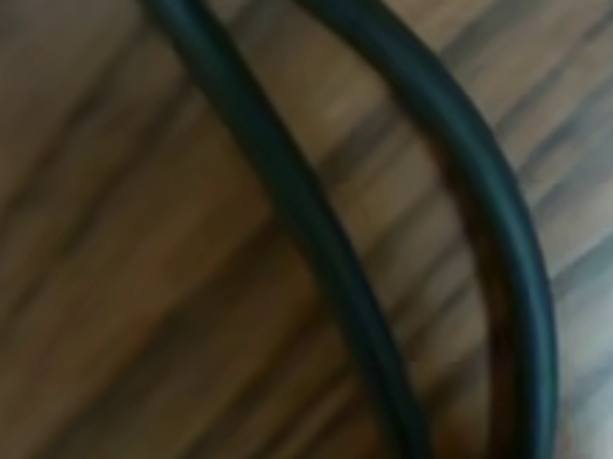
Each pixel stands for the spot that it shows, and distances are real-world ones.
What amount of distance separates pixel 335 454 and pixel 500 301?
0.022 meters

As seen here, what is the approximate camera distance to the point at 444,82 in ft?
0.247

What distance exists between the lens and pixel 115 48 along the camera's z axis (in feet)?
0.260

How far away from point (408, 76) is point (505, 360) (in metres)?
0.027

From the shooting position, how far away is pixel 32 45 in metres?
0.080

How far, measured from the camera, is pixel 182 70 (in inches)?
3.12

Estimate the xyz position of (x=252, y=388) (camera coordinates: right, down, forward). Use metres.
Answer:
(-0.005, 0.015, 0.086)

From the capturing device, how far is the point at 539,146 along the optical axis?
3.04 inches

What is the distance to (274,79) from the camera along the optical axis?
78 mm

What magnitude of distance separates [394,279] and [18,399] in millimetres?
36

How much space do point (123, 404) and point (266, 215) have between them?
23mm

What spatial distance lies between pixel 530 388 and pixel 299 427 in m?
0.022

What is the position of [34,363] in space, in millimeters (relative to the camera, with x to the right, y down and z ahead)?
(-23, 12, 88)

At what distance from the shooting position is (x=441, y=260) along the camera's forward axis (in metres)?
0.081

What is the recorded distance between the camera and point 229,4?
0.077 metres

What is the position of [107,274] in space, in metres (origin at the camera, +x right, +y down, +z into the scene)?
(-0.017, 0.004, 0.085)

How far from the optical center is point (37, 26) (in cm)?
8.0
